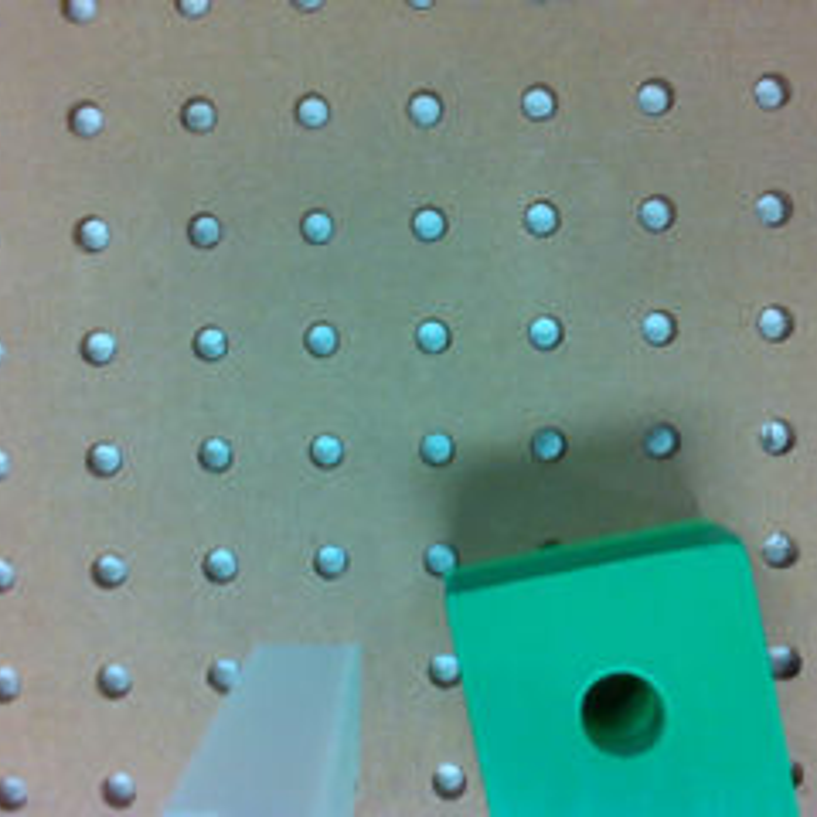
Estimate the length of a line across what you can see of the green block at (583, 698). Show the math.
Real size: about 5.7 cm
Edges: (473, 721), (767, 662)
Size in pixels = sqrt((767 - 473)^2 + (721 - 662)^2) = 300 px
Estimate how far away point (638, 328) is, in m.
0.23
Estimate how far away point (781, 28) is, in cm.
22.5
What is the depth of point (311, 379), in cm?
22.9
